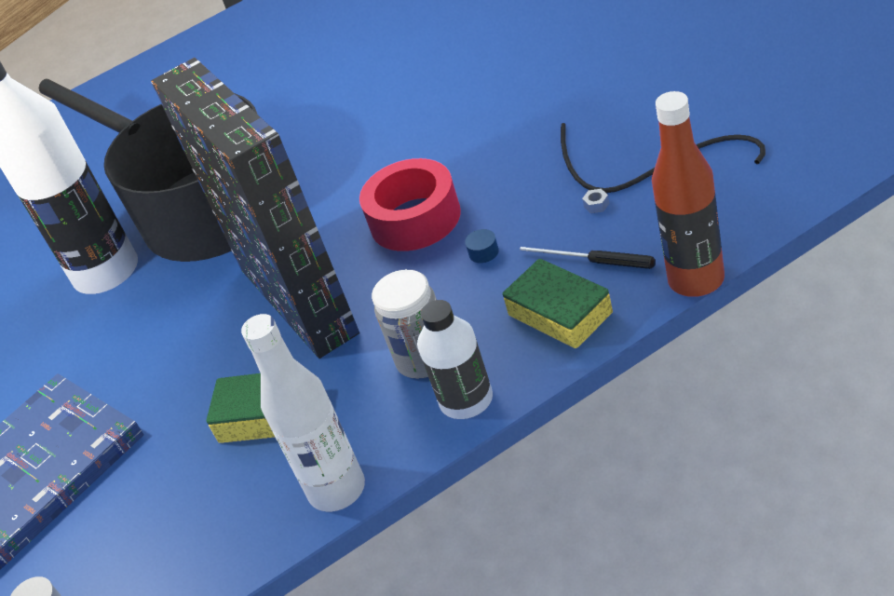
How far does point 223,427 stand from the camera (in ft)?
4.275

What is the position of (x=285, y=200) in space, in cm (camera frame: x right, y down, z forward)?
(-16.1, -9.7, 124.7)

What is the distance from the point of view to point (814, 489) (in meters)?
2.210

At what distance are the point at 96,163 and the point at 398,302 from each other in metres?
0.709

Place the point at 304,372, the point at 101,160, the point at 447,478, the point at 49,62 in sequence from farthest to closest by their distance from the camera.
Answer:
the point at 49,62 → the point at 101,160 → the point at 447,478 → the point at 304,372

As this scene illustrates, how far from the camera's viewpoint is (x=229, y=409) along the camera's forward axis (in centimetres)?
130.3

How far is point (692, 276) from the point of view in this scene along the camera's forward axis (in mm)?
1292

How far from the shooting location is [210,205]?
1.444m

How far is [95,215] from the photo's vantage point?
58.97 inches

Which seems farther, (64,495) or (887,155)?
(887,155)

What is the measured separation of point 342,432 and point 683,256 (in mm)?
389

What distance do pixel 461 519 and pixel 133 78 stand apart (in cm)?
100.0

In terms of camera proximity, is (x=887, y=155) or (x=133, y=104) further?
(x=133, y=104)

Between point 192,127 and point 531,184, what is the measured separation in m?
0.434

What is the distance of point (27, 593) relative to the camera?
115.6 cm

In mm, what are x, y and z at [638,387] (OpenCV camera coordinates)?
(377, 177, 2471)

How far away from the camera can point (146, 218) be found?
4.990 ft
